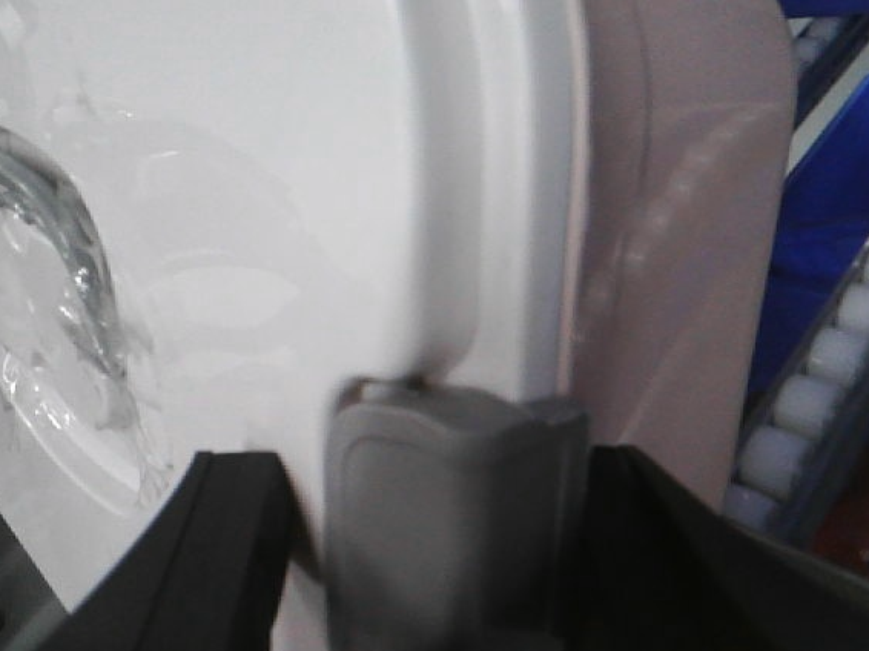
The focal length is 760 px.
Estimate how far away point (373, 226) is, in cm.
9.3
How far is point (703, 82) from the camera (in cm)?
10.9
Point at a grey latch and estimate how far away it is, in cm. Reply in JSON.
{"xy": [456, 485], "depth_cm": 8.3}
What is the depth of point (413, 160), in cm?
8.5
